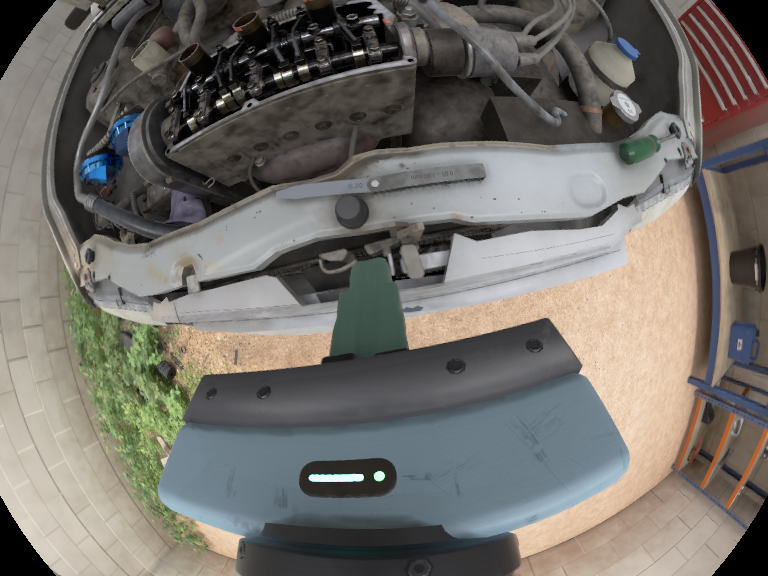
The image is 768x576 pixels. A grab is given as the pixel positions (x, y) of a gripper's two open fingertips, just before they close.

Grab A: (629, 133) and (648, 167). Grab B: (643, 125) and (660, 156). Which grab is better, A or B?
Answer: A

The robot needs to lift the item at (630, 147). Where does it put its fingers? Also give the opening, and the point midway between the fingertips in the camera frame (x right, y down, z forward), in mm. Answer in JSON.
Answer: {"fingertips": [[626, 132], [645, 169]], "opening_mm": 51, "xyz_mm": [316, -172, 186]}

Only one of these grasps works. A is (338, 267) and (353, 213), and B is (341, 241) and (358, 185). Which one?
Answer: B

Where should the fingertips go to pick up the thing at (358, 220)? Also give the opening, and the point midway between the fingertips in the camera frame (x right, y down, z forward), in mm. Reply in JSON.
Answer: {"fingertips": [[332, 230], [374, 197]], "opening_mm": 46, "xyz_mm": [-26, -63, 216]}

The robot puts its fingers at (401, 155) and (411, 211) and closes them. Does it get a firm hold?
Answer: Yes

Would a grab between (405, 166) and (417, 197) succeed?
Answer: Yes

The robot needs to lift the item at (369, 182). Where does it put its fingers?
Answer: [[392, 160], [393, 208]]

